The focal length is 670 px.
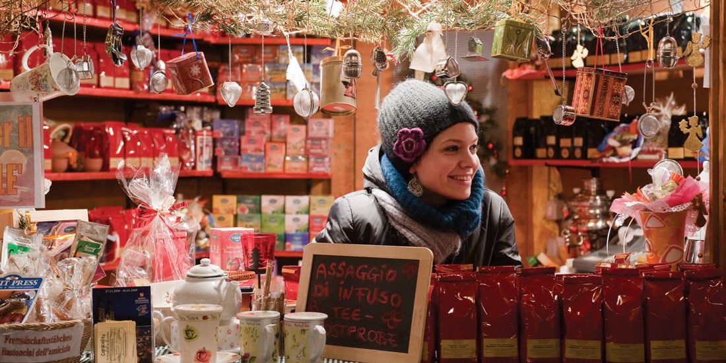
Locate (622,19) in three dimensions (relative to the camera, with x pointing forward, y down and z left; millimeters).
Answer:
(1721, -418, -669)

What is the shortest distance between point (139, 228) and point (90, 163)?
203cm

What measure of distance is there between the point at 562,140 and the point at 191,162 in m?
2.41

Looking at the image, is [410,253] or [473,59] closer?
[410,253]

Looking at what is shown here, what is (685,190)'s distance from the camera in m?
1.72

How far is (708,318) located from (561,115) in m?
0.53

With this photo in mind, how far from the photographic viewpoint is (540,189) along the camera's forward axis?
464cm

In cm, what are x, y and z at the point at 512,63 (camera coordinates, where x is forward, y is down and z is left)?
(457, -81, -102)

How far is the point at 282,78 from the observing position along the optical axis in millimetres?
4359

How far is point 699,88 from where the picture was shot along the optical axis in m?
4.22

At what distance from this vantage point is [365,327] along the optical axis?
1.37m

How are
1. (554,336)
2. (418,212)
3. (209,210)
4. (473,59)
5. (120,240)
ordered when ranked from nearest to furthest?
1. (554,336)
2. (473,59)
3. (418,212)
4. (120,240)
5. (209,210)

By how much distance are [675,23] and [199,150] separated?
118 inches

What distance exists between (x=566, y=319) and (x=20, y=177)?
1.33 meters

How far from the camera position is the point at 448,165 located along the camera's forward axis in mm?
2098

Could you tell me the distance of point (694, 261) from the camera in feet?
5.85

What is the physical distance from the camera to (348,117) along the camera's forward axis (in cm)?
477

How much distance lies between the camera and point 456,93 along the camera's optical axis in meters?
1.48

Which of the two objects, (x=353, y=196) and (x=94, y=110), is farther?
(x=94, y=110)

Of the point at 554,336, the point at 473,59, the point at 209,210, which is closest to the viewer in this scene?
the point at 554,336

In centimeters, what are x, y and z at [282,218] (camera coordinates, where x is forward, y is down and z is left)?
(435, 24, 52)

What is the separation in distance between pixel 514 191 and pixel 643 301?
335 cm

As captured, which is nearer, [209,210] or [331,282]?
[331,282]
